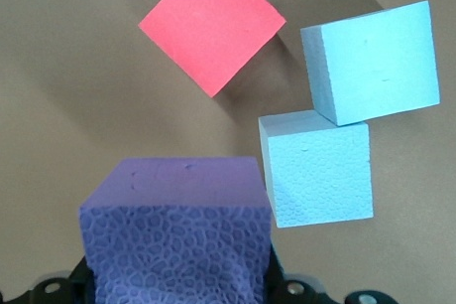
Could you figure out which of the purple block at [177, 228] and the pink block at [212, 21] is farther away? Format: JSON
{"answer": "pink block"}
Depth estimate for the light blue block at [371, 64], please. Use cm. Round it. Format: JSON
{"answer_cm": 22}
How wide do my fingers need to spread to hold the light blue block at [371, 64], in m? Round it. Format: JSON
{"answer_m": 0.08}
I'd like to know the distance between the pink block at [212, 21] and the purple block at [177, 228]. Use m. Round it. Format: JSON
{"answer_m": 0.13}
